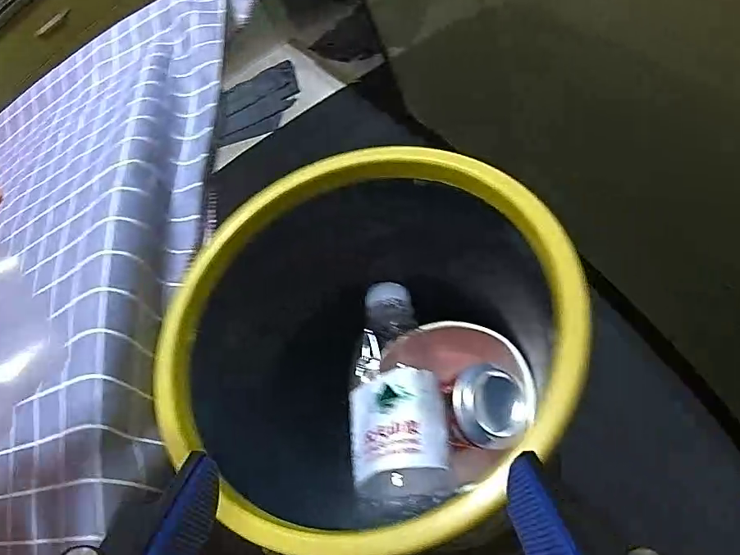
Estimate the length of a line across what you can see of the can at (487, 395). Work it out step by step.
Actual span ≈ 6.1 cm
Edge pixels: (483, 363), (495, 448)
Span in pixels = √((495 - 483)² + (448 - 363)²) = 86 px
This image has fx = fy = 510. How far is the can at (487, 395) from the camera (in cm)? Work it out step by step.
Depth = focal length × actual span / span in pixels = 510 × 6.1 / 86 = 36.2 cm
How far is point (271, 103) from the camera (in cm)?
152.3
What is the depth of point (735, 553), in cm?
60.2
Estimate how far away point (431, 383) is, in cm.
32.7
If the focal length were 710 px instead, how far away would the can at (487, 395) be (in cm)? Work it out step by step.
Depth = focal length × actual span / span in pixels = 710 × 6.1 / 86 = 50.4 cm
